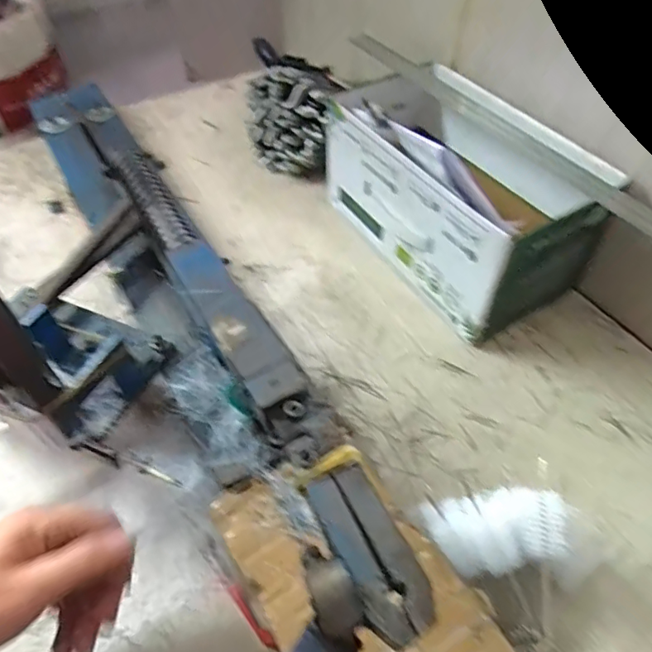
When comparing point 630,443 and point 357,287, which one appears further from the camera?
point 357,287

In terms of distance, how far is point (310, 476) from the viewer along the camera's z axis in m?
0.270

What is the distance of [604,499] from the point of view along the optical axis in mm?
415

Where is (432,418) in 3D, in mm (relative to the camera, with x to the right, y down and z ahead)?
(95, 83, 466)

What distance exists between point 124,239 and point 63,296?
81mm

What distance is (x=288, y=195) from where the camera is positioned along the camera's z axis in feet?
2.206

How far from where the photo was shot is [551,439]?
452 millimetres

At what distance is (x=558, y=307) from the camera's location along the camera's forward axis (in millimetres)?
542

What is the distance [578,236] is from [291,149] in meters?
0.362

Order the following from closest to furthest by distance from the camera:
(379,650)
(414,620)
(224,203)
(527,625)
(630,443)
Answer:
(414,620) → (379,650) → (527,625) → (630,443) → (224,203)

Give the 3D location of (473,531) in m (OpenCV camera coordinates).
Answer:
(0.098, 0.136, 0.344)

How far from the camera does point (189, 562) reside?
389 millimetres

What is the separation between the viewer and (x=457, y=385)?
1.605ft

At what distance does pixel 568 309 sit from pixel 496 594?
303 mm

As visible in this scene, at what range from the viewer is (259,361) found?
0.316 metres

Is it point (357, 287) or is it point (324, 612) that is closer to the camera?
point (324, 612)

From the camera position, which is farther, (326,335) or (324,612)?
(326,335)

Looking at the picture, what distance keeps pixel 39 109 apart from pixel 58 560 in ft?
2.177

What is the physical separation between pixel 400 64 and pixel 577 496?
473mm

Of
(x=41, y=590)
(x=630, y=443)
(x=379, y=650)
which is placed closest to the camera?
(x=41, y=590)

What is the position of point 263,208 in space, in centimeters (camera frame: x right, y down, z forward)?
(-7.9, -14.9, 65.7)

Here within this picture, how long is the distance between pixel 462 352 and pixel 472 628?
25.3 cm

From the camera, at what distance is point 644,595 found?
372mm
